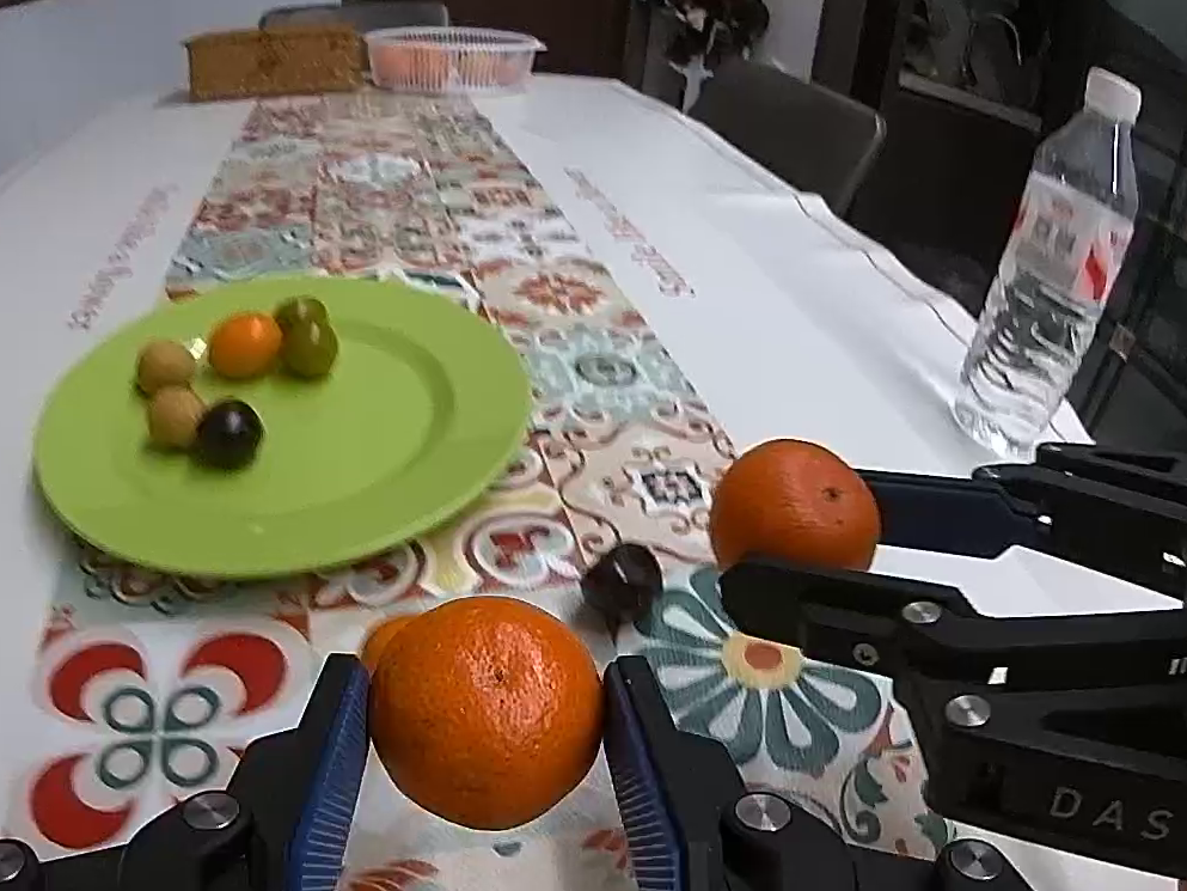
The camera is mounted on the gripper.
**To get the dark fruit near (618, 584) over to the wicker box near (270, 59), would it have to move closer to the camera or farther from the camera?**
farther

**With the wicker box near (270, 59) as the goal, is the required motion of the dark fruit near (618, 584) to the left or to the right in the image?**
left

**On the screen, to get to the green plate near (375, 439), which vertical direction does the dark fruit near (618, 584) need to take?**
up

